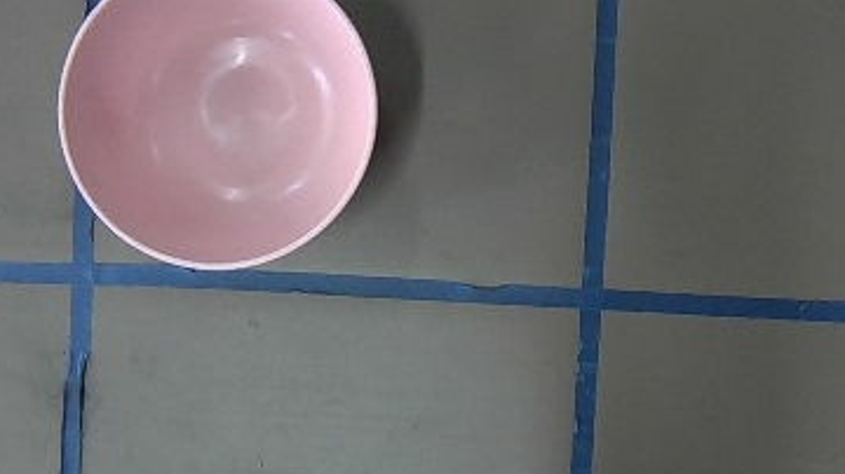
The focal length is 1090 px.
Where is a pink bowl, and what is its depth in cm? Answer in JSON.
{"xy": [217, 97], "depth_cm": 50.8}
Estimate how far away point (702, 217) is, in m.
0.511
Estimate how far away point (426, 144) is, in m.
0.513
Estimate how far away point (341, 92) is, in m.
0.492
